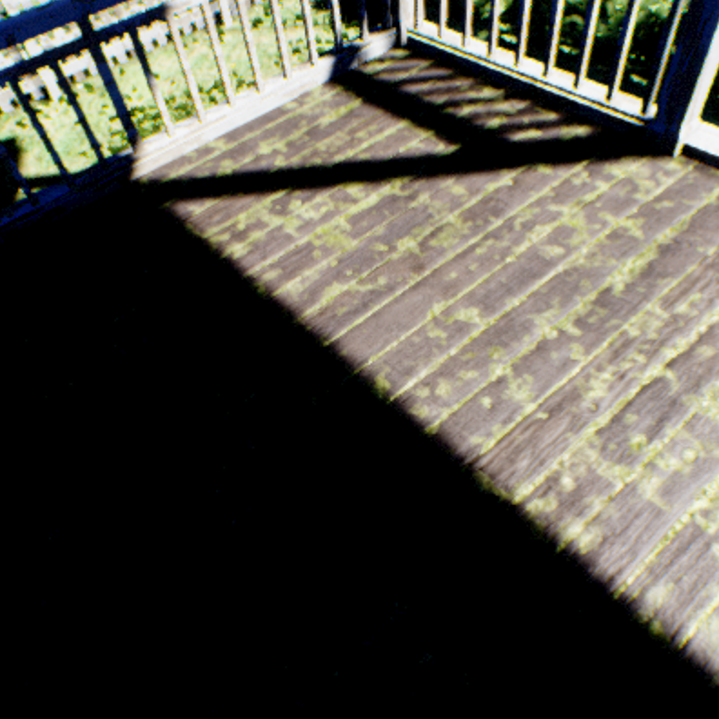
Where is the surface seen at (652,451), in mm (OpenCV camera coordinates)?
(1259, 397, 2459)

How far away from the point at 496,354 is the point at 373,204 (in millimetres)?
1430

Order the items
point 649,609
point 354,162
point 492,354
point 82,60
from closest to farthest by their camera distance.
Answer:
1. point 649,609
2. point 492,354
3. point 354,162
4. point 82,60

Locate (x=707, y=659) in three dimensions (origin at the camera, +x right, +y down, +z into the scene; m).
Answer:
(1.20, 1.04, 1.93)

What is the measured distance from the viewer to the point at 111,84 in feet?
12.6

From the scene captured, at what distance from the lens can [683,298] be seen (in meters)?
2.99

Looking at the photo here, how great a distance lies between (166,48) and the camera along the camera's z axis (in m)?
7.96

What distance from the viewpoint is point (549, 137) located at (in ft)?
13.3

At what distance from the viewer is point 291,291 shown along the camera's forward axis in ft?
10.9

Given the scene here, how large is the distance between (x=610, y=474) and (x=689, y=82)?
8.12 ft

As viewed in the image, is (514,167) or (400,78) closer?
(514,167)

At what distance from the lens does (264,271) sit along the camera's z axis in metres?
3.46

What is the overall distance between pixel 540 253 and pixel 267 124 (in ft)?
7.86

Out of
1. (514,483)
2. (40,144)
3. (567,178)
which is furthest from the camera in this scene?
(40,144)

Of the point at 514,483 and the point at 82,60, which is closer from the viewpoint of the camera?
the point at 514,483

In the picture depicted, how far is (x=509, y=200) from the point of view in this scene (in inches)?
144

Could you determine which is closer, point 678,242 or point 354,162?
point 678,242

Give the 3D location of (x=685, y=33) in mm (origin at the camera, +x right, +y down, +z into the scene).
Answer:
(1809, -1794, 3341)

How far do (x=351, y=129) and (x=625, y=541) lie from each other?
338 cm

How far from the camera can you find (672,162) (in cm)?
372

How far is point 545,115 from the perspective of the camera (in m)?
4.22

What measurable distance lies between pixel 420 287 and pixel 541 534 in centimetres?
151

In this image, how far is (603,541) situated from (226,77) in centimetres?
392
